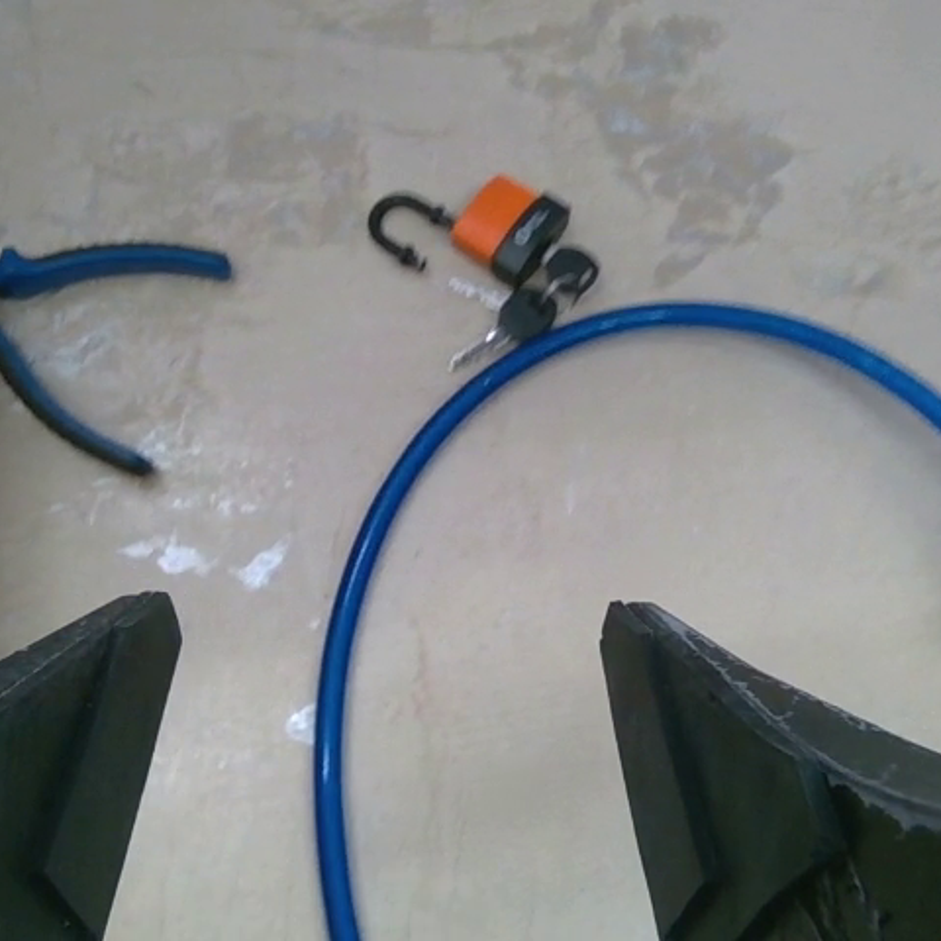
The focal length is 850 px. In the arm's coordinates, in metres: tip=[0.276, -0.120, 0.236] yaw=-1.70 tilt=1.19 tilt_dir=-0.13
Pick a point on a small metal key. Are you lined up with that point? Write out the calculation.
Small metal key: pixel (526, 314)
Spot straight below the gripper: (397, 712)
Gap right in the image ~ 0.056 m
Gap up in the image ~ 0.181 m
Image right, in the arm's axes = (cos(yaw), sin(yaw)) = (cos(-1.70), sin(-1.70)) = (-0.129, -0.992)
Image up, in the arm's axes = (-sin(yaw), cos(yaw)) = (0.992, -0.129)
Move = gap right * image right + gap up * image up = 0.056 * (-0.129, -0.992) + 0.181 * (0.992, -0.129) = (0.172, -0.079) m
New position = tip + move = (0.276, -0.120) + (0.172, -0.079) = (0.448, -0.199) m
Distance to move = sqrt(0.172**2 + (-0.079)**2) = 0.189 m
Lined up (within 0.02 m)? 0.189 >= 0.02, so no
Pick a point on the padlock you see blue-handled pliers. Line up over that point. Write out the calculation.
Padlock you see blue-handled pliers: pixel (18, 275)
Spot straight below the gripper: (397, 712)
Gap right in the image ~ -0.179 m
Gap up in the image ~ 0.191 m
Image right, in the arm's axes = (cos(yaw), sin(yaw)) = (cos(-1.70), sin(-1.70)) = (-0.129, -0.992)
Image up, in the arm's axes = (-sin(yaw), cos(yaw)) = (0.992, -0.129)
Move = gap right * image right + gap up * image up = -0.179 * (-0.129, -0.992) + 0.191 * (0.992, -0.129) = (0.213, 0.153) m
New position = tip + move = (0.276, -0.120) + (0.213, 0.153) = (0.489, 0.033) m
Distance to move = sqrt(0.213**2 + 0.153**2) = 0.262 m
Lined up before moving (within 0.02 m)? 0.262 >= 0.02, so no
